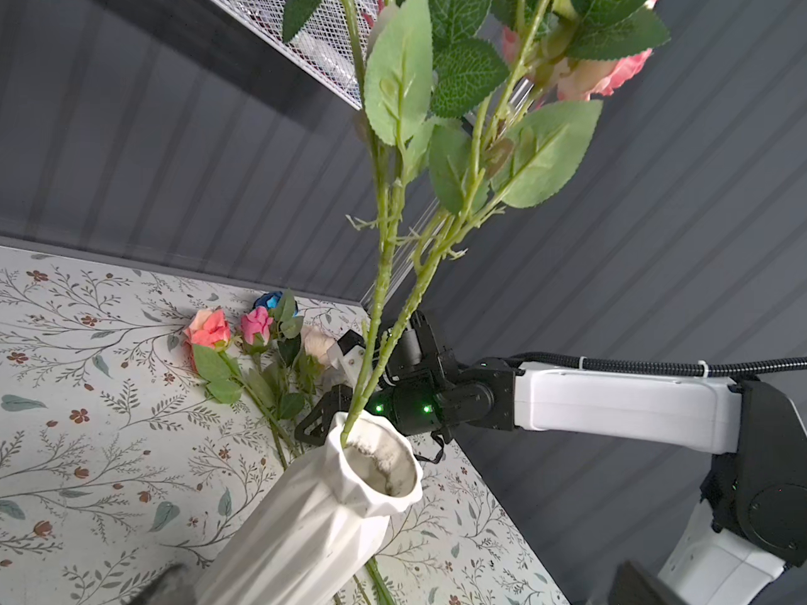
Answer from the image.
<question>To place a cup beside the leaf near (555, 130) on the side away from the pale rose near (207, 329), should it go left or right of the leaf in the image?</question>
<answer>Right.</answer>
<question>To bring the leaf toward the pale rose near (207, 329), should the gripper drag it leftward in the image?</question>
<answer>Yes.</answer>
<question>If you scatter-plot the objects' pixel coordinates on matplotlib's default y-up axes without inverting them, which of the leaf or the white vase is plotted lower?</question>
<answer>The leaf.</answer>
<question>Suppose a sound pulse were emitted from the camera. Which would it hit sooner, the pale rose near (207, 329) or the white vase?</question>
<answer>The white vase.</answer>
<question>Held up at the same distance, which would hide a larger area of the wall behind it, the leaf or the white vase?</question>
<answer>The white vase.</answer>
